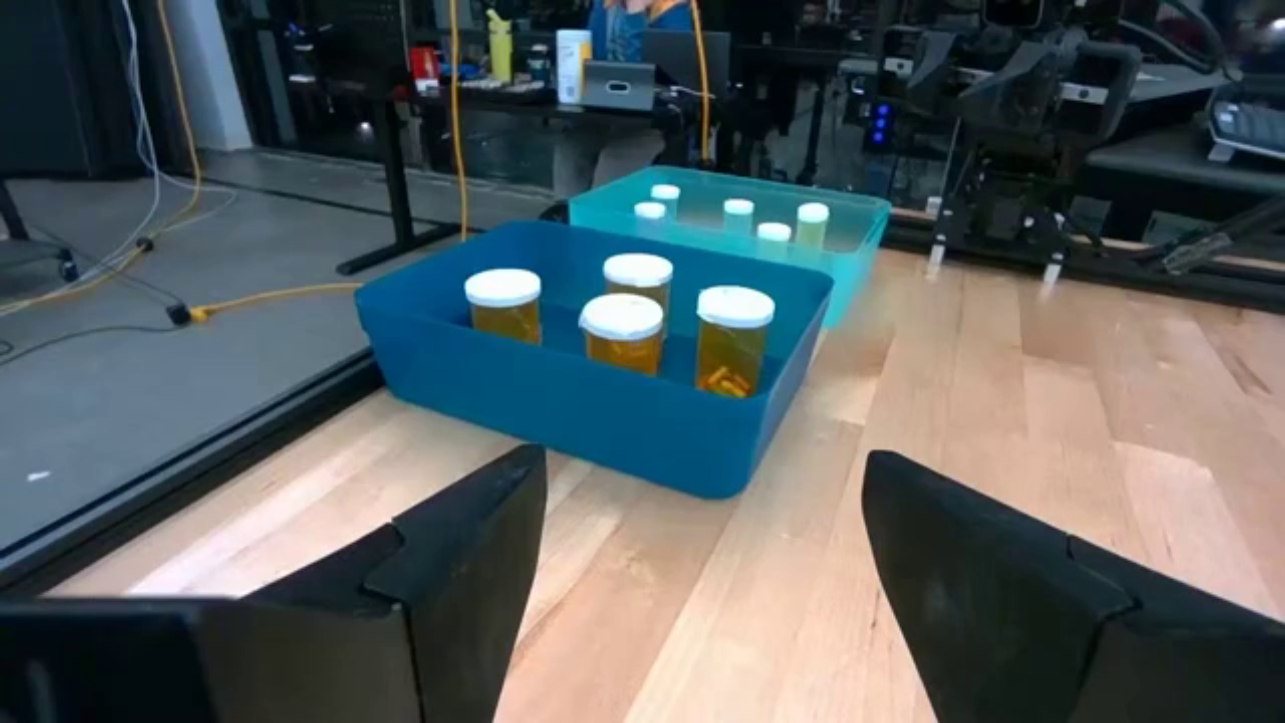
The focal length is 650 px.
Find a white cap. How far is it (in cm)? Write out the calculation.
Pixel: (733, 308)
Edge pixels: (697, 307), (774, 307)
Apparent span = 774 - 697 = 77 px
Actual span ≈ 4.5 cm
Distance = focal length * actual span / apparent span = 650 * 4.5 / 77 = 38.0 cm
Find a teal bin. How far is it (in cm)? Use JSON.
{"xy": [840, 260], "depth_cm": 47.8}
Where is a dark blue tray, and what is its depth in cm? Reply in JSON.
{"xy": [679, 434], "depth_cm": 31.8}
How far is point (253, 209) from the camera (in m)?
3.301
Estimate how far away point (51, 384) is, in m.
1.840
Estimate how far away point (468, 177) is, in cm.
377.2
